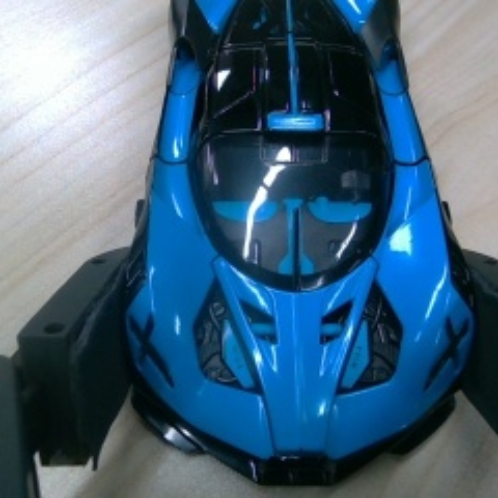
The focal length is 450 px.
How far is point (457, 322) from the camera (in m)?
0.077
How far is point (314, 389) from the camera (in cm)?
7.2
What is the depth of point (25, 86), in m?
0.151
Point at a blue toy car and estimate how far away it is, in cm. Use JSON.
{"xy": [299, 318], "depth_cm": 7.5}
